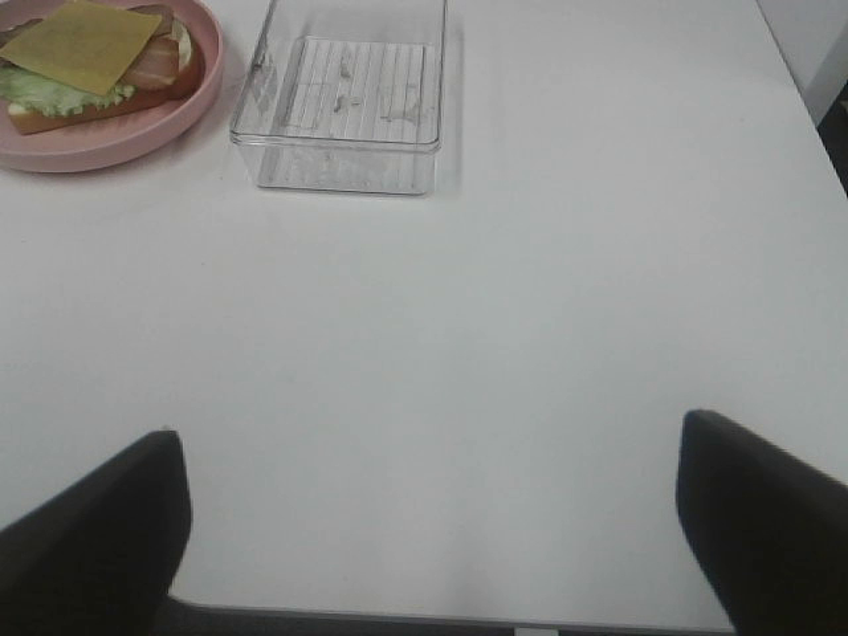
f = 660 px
How wide must the gripper open to fit around the bacon near (154, 69)? Use inches. Digits only. 1.1
how far away is the cheese near (84, 47) from the camera in this shot
Use inches. Digits only. 18.9
